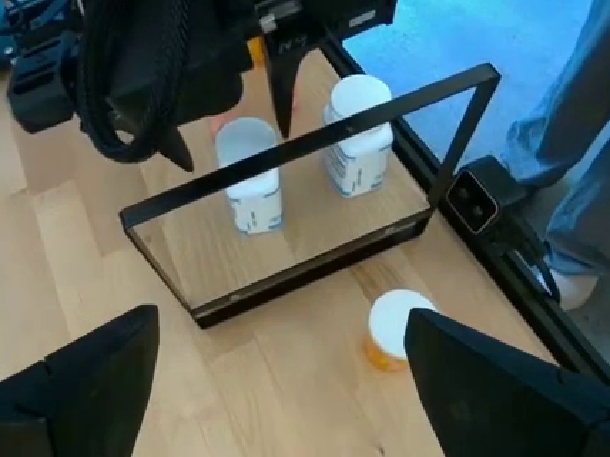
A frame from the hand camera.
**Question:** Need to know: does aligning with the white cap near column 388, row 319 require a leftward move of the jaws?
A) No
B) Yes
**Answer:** A

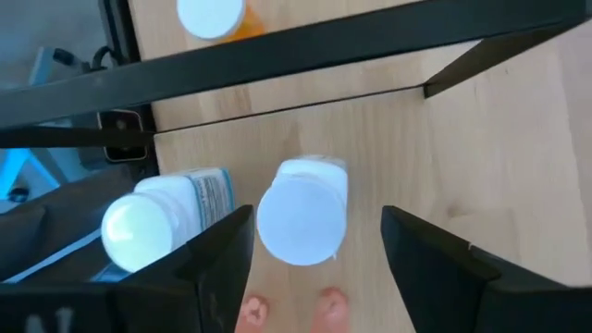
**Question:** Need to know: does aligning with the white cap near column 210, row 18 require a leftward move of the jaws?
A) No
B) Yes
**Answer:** B

